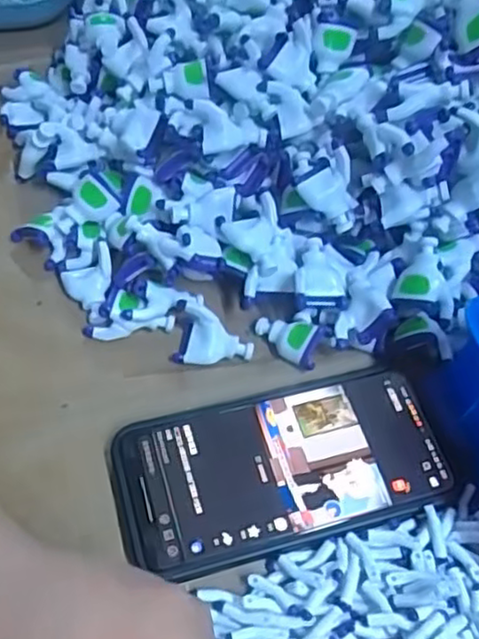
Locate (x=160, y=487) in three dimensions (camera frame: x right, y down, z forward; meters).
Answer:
(-0.038, 0.080, 0.318)

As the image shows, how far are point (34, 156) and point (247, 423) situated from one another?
0.22 metres

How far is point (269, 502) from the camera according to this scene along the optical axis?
318 mm

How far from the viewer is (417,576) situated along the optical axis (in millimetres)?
293

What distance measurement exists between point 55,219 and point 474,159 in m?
0.24

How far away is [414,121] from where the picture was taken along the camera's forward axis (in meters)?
0.36

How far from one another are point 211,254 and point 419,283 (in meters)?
0.11

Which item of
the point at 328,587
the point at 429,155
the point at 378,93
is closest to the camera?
the point at 328,587

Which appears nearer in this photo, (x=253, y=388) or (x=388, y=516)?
(x=388, y=516)

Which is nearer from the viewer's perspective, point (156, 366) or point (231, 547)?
point (231, 547)

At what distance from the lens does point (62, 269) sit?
395mm

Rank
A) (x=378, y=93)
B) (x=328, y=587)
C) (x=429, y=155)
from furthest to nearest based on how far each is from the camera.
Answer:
(x=378, y=93), (x=429, y=155), (x=328, y=587)

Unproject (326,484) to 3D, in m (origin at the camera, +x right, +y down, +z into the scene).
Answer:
(0.042, 0.080, 0.327)

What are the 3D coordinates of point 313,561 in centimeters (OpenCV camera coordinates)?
(3.4, 11.0, 30.7)

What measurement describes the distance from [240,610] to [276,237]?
196 millimetres

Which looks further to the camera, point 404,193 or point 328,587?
point 404,193

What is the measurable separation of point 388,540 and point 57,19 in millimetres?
432

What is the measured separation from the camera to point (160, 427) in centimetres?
33.3

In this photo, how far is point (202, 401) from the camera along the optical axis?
13.76 inches

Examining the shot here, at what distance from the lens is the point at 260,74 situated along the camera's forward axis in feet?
1.29

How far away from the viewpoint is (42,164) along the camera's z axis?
419 millimetres

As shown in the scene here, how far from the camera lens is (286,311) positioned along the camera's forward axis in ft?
1.27

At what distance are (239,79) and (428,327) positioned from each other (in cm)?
17.9
